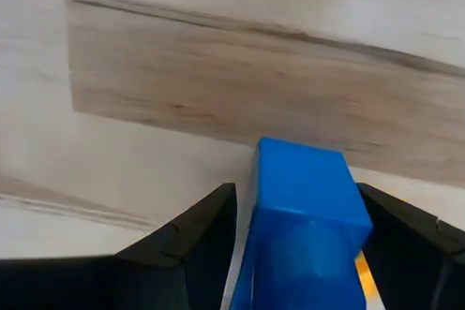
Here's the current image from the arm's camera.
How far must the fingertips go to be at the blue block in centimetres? 3.0cm
